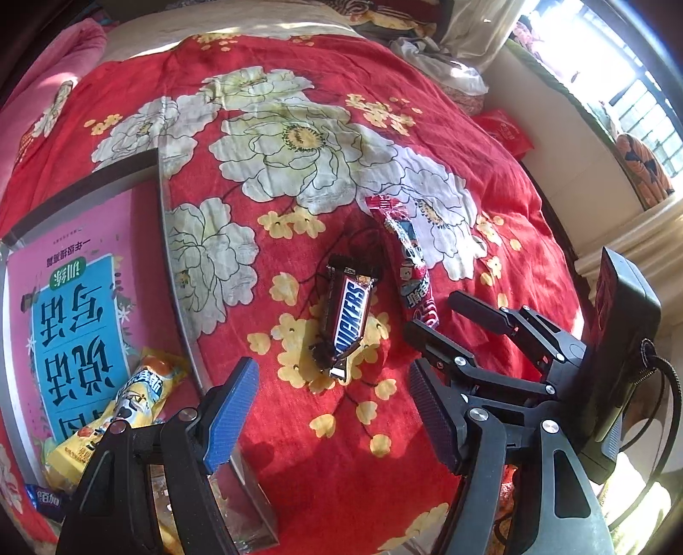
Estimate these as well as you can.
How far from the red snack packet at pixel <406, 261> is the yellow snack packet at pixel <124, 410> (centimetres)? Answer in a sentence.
The real-world distance between the yellow snack packet at pixel <124, 410> and the red snack packet at pixel <406, 261> is approximately 18.8 cm.

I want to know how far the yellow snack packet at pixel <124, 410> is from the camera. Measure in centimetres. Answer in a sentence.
The distance between the lens and the yellow snack packet at pixel <124, 410> is 8.2 cm.

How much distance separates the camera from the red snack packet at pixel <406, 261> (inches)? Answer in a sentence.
Relative to the camera, the red snack packet at pixel <406, 261> sits at a depth of 6.9 in.

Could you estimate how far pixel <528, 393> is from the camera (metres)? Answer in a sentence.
Seen from the camera, pixel <528, 393> lies at a depth of 0.102 m.

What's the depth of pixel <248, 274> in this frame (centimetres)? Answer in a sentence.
The depth of pixel <248, 274> is 17.6 cm.

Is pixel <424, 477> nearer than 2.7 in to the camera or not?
No

